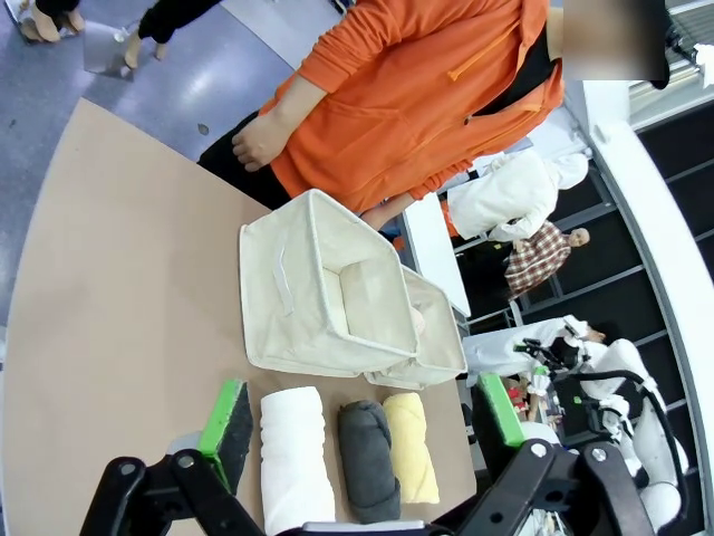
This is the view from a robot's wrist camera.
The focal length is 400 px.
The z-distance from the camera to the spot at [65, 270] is 32.6 centimeters.
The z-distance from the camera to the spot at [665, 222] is 311.9 centimeters.
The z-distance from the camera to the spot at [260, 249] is 55.8 centimeters.
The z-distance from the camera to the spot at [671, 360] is 294.6 centimeters.
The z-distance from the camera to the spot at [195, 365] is 43.5 centimeters.
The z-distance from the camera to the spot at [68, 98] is 112.3 centimeters.
